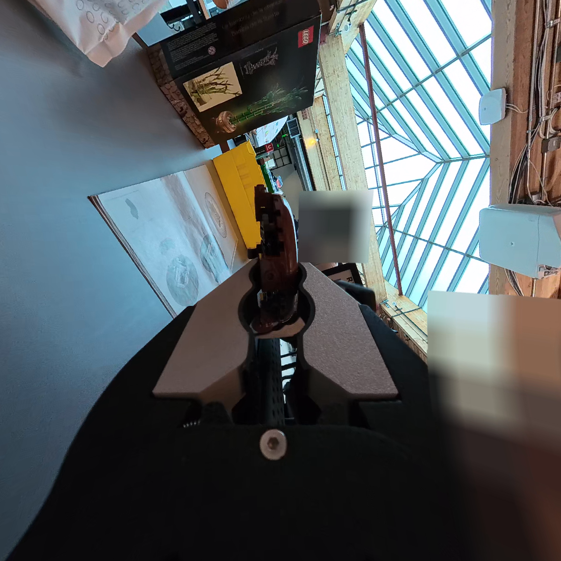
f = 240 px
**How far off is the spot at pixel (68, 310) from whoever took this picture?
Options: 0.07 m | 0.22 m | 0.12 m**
0.12 m

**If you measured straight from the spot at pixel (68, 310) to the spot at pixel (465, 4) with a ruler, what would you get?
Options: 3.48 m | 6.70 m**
6.70 m

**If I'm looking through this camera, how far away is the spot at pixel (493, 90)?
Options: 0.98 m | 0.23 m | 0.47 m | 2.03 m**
2.03 m

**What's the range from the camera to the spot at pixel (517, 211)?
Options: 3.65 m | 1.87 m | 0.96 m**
1.87 m

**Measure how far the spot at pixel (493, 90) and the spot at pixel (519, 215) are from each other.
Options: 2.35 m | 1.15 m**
1.15 m

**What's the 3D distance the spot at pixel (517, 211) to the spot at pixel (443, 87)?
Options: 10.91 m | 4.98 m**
4.98 m

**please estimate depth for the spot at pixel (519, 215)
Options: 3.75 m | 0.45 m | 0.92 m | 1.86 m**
1.86 m

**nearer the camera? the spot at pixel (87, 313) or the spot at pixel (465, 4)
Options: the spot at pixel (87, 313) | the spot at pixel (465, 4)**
the spot at pixel (87, 313)

